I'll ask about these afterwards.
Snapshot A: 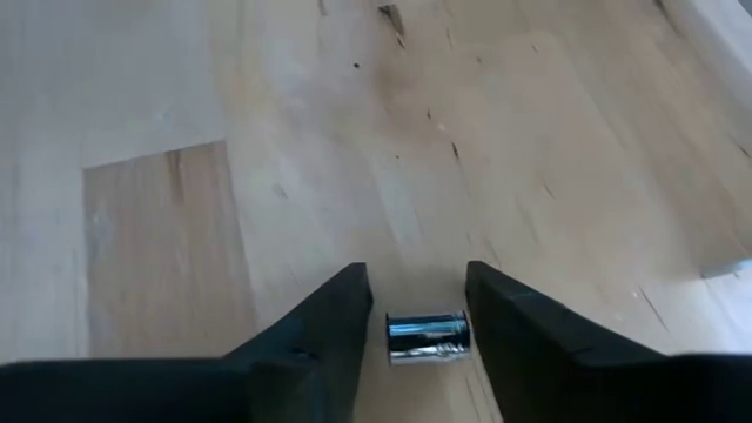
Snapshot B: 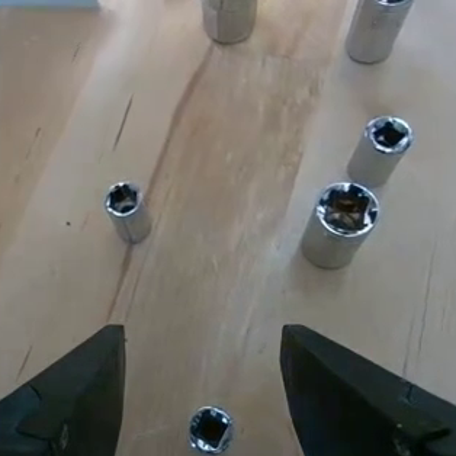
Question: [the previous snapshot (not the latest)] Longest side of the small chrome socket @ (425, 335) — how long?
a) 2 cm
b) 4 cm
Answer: a

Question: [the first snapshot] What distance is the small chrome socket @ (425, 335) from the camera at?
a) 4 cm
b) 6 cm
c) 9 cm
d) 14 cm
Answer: c

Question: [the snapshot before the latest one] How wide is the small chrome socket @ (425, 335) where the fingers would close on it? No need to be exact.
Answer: 1 cm

